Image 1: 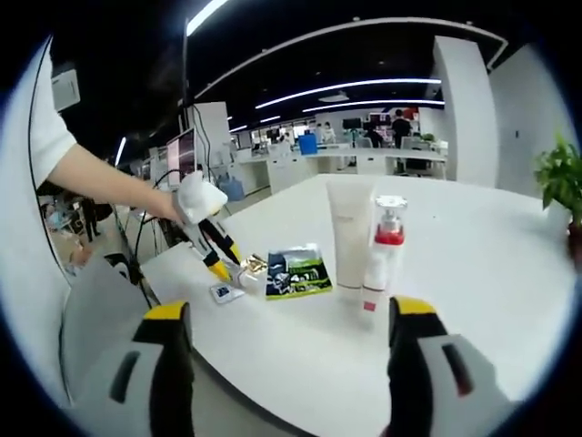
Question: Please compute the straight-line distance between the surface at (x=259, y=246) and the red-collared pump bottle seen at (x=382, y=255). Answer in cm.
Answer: 34.9

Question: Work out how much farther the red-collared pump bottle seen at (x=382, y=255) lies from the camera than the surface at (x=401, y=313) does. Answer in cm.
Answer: 10.6

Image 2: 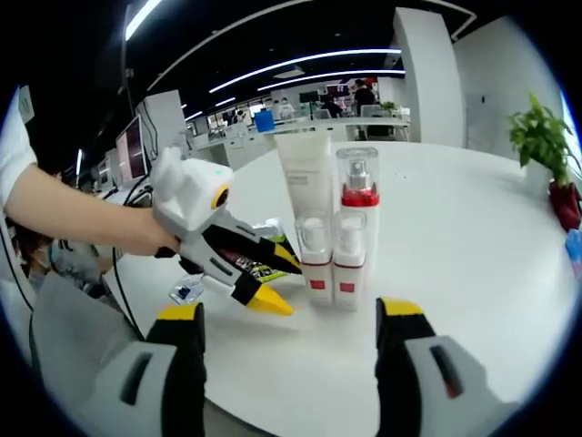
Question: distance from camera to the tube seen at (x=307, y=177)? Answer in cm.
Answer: 17.9

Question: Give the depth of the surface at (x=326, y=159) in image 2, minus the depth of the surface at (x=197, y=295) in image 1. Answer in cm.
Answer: -16.1

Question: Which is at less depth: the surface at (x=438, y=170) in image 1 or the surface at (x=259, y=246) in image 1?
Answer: surface at (x=259, y=246) in image 1

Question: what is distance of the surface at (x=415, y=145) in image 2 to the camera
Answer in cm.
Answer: 79.5

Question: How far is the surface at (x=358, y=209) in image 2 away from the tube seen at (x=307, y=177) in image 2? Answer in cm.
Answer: 5.6

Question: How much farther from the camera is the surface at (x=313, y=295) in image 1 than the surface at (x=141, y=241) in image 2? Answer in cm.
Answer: 13.9

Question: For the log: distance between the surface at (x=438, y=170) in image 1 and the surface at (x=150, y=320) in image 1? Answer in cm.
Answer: 313.0

